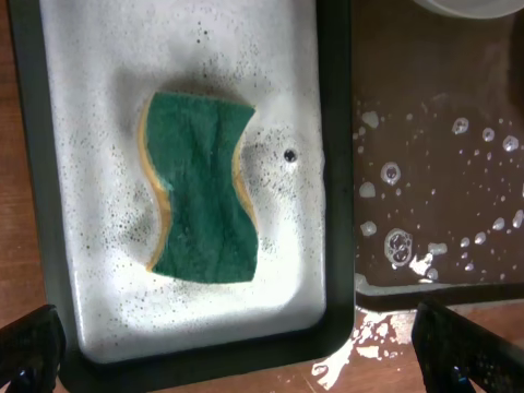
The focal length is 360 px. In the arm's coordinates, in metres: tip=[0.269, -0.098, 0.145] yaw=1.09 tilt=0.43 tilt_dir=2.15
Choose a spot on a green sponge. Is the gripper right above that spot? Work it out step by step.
Green sponge: at (202, 187)
Going straight down, the gripper lands at: (195, 234)
Error right in the picture ≈ 0.004 m
Error up in the picture ≈ 0.029 m
Picture right, in the arm's axes = (cos(yaw), sin(yaw)) = (cos(1.09), sin(1.09)) = (0.462, 0.887)
Picture up, in the arm's axes = (-sin(yaw), cos(yaw)) = (-0.887, 0.462)
Move = error right × picture right + error up × picture up = 0.004 × (0.462, 0.887) + 0.029 × (-0.887, 0.462) = (-0.024, 0.017) m
Target = tip + move = (0.269, -0.098) + (-0.024, 0.017) = (0.245, -0.081) m
Distance to move = √((-0.024)² + 0.017²) = 0.029 m
Lined up (within 0.02 m)? 0.029 ≥ 0.02, so no
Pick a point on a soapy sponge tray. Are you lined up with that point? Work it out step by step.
Soapy sponge tray: at (78, 130)
Going straight down, the gripper lands at: (195, 234)
Error right in the picture ≈ -0.072 m
Error up in the picture ≈ 0.064 m
Picture right, in the arm's axes = (cos(yaw), sin(yaw)) = (cos(1.09), sin(1.09)) = (0.462, 0.887)
Picture up, in the arm's axes = (-sin(yaw), cos(yaw)) = (-0.887, 0.462)
Move = error right × picture right + error up × picture up = -0.072 × (0.462, 0.887) + 0.064 × (-0.887, 0.462) = (-0.090, -0.034) m
Target = tip + move = (0.269, -0.098) + (-0.090, -0.034) = (0.179, -0.132) m
Distance to move = √((-0.090)² + (-0.034)²) = 0.096 m
Lined up (within 0.02 m)? 0.096 ≥ 0.02, so no
